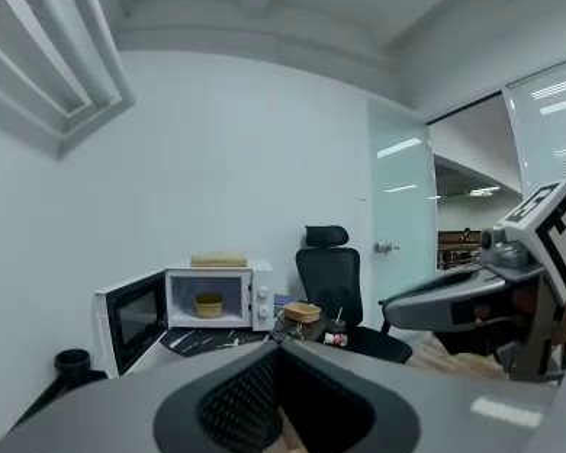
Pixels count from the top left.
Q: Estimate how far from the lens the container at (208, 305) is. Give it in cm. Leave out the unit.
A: 81.1
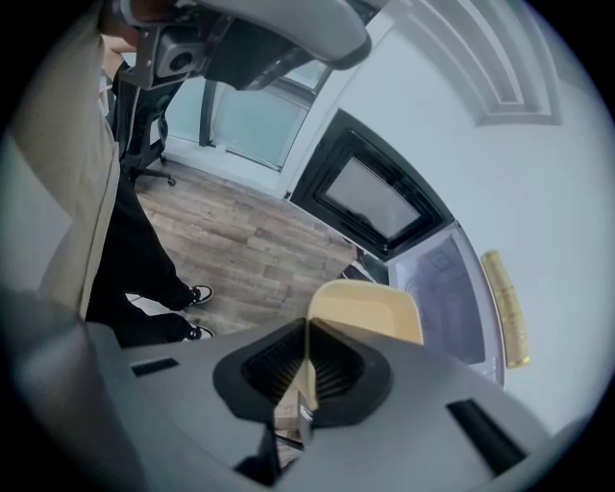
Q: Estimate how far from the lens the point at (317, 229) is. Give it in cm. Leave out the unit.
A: 131.9
